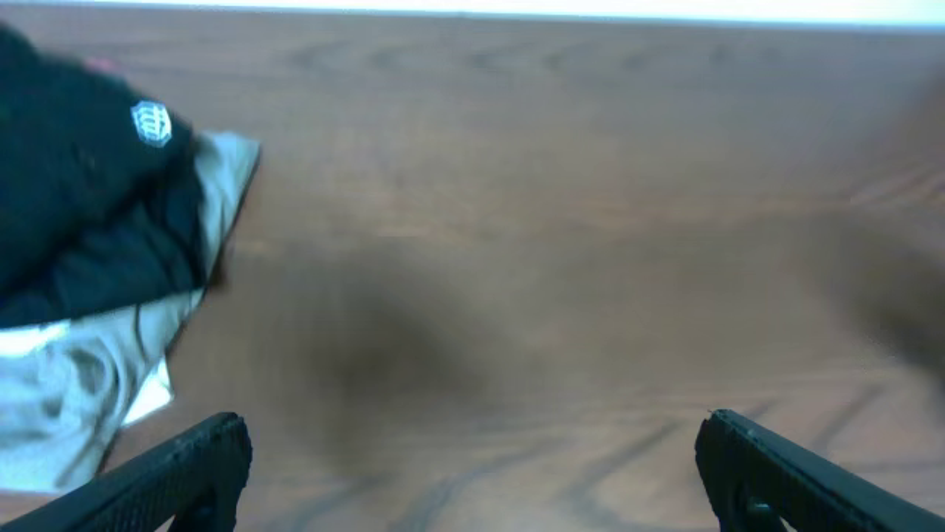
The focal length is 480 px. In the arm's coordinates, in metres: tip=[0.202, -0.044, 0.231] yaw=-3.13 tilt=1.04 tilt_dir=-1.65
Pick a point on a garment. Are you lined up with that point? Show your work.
Garment: pixel (99, 185)
Where the gripper would land if lowered straight down: (414, 530)
Gap right in the image ≈ -0.194 m
Gap up in the image ≈ 0.160 m
Image right, in the arm's axes = (cos(yaw), sin(yaw)) = (cos(-3.13), sin(-3.13)) = (-1.000, -0.012)
Image up, in the arm's axes = (-sin(yaw), cos(yaw)) = (0.012, -1.000)
Move = gap right × image right + gap up × image up = -0.194 × (-1.000, -0.012) + 0.160 × (0.012, -1.000) = (0.196, -0.158) m
Goal = tip + move = (0.202, -0.044) + (0.196, -0.158) = (0.398, -0.202) m
Length of the move = √(0.196² + (-0.158)²) = 0.252 m
Lined up (within 0.02 m)? 0.252 ≥ 0.02, so no
